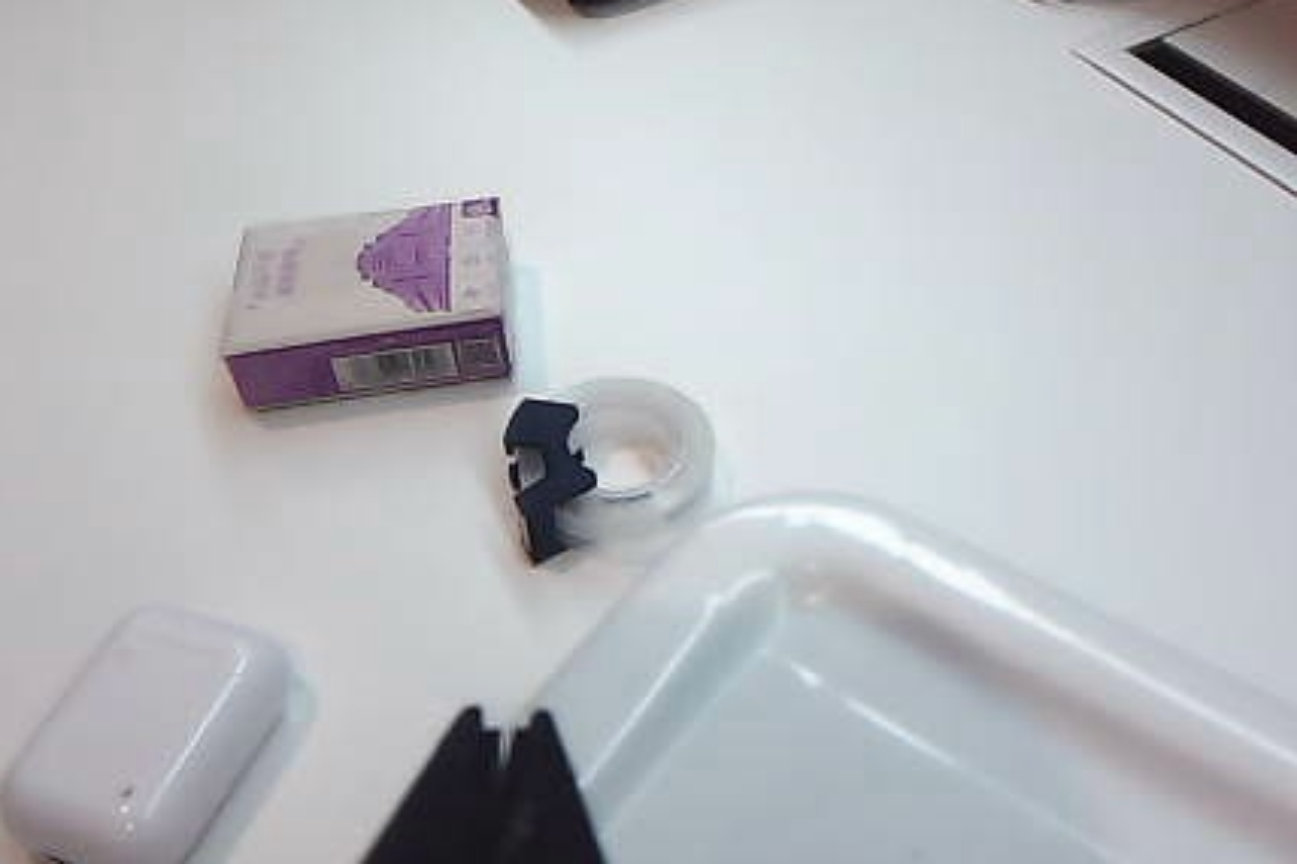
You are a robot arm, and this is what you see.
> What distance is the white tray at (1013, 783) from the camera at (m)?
Roughly 0.267 m.
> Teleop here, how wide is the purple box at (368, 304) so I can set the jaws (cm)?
About 7.6 cm, judging by the image.
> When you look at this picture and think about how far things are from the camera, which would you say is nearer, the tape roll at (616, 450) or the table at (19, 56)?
The tape roll is the nearer one.
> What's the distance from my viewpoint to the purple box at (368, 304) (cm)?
The depth is 36.3 cm.
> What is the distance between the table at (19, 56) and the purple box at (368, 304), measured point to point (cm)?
Around 26.4 cm, point to point.
